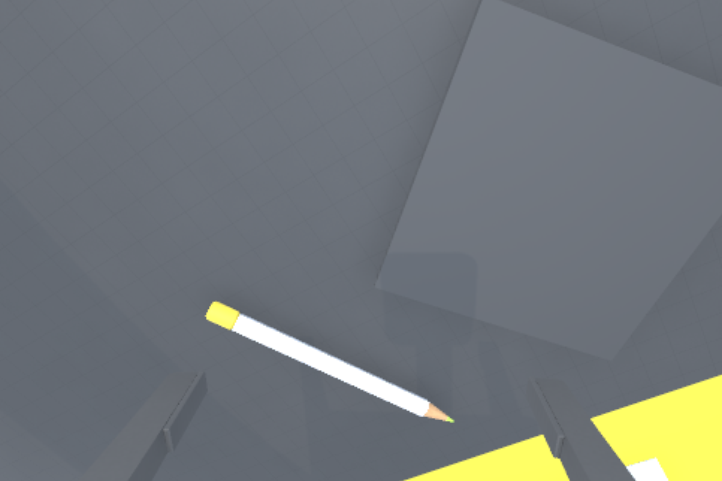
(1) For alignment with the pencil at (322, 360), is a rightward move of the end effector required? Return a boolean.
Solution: False
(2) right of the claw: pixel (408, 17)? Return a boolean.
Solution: True
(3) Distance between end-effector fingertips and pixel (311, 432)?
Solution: Distance is 6.1 inches.
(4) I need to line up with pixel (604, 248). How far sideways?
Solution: Probably 3.4 inches right.
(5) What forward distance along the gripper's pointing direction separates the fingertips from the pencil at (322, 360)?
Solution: That'd be 3.7 inches.
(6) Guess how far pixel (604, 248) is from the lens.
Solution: Around 6.9 inches.
